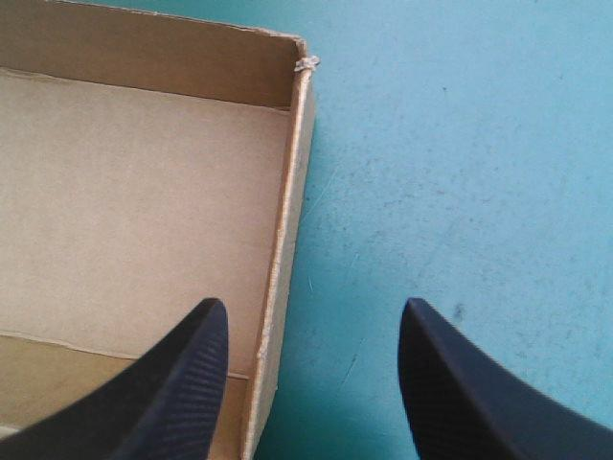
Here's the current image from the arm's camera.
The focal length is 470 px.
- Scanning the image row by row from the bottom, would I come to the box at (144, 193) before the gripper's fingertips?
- No.
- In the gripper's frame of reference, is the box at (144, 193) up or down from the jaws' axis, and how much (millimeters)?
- The TCP, moving up or down in the tool frame to center on the box at (144, 193), needs to go 31 mm down.
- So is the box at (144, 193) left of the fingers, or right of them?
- Relative to the end effector, the box at (144, 193) falls on the left.
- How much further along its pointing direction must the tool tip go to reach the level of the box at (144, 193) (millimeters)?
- The box at (144, 193) lies ahead of the gripper tips, along the gripper axis, by 201 mm.
